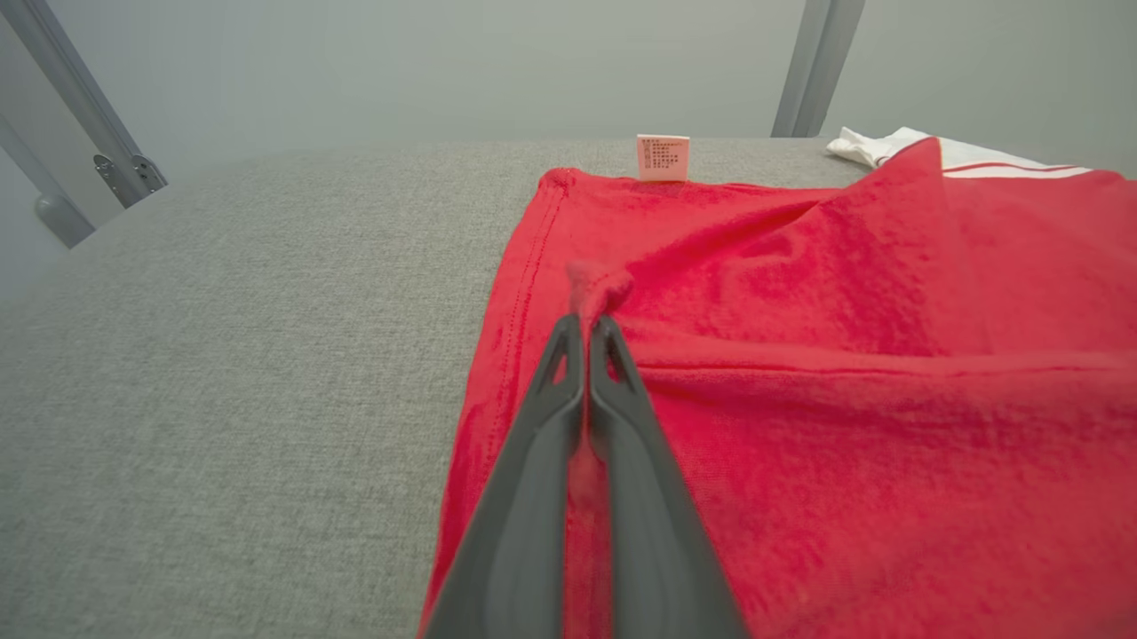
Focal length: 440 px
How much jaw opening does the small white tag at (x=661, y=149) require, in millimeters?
26 millimeters
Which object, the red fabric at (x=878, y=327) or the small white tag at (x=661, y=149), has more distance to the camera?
The small white tag
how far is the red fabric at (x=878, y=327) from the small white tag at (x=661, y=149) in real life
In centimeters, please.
12.8 centimeters
